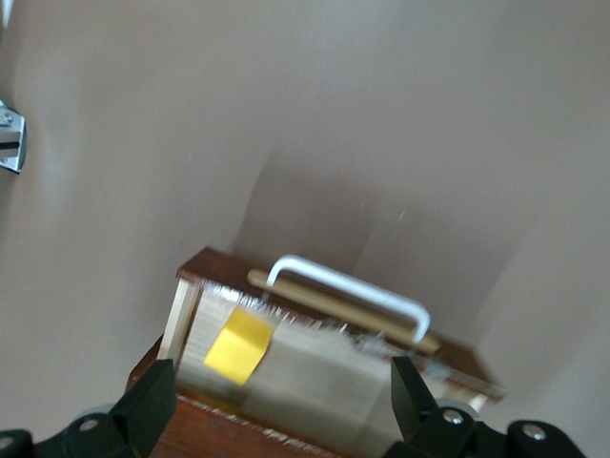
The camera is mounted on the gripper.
How far does the hand need to go straight ahead to be even with the yellow block @ [238, 350] in cm? Digits only.
=> 20.5
How far must you still advance to be level with the handle @ [325, 276] in cm? Digits only.
=> 21.2
To get my fingers lined up with the handle @ [325, 276], which way and how far do I move sideways in cm?
=> right 3.1
how far sideways is the yellow block @ [238, 350] from the tool tip
(in cm)
=> left 5.8
